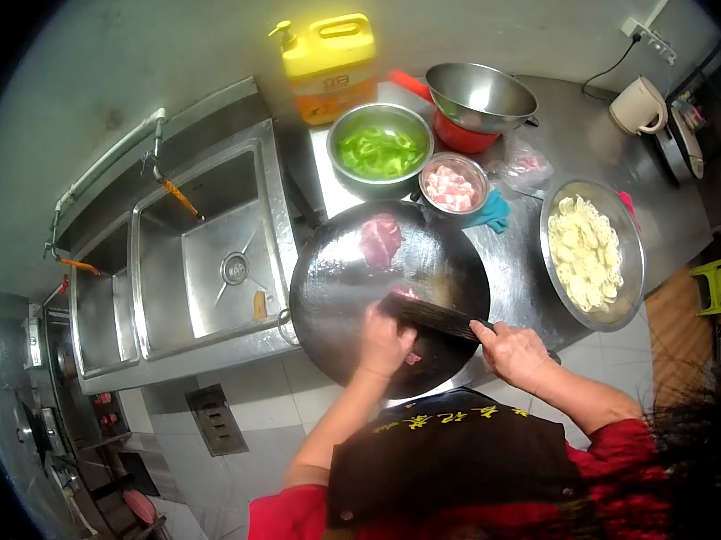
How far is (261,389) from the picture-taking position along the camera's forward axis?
4.083 ft

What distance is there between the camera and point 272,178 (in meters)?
0.612

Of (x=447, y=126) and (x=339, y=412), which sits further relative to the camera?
(x=447, y=126)

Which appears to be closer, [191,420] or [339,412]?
[339,412]

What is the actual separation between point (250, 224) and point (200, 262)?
0.228 metres

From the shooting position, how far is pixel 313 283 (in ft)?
1.697

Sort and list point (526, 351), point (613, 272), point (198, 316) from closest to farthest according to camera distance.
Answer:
point (526, 351)
point (613, 272)
point (198, 316)

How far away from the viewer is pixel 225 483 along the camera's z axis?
110.6cm

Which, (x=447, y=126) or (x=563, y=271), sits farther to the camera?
(x=447, y=126)

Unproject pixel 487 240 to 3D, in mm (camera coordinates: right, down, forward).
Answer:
(272, -67, 551)

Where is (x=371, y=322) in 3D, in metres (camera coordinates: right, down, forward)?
(0.018, 0.084, 0.436)

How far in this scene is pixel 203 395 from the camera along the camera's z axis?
48.93 inches

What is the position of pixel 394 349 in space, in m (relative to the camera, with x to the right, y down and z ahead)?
(0.051, 0.122, 0.410)

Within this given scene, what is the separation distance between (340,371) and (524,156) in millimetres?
631

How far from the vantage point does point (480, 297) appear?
49.2 centimetres

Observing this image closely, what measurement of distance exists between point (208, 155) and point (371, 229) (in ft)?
1.808

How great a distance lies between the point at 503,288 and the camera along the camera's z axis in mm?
528

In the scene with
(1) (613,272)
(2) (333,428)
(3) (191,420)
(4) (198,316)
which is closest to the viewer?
(2) (333,428)

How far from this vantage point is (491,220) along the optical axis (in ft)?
1.783

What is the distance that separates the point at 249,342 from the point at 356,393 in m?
0.271

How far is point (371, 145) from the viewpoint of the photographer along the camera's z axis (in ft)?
1.912

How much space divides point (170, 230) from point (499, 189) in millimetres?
1044

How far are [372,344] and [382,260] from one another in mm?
159
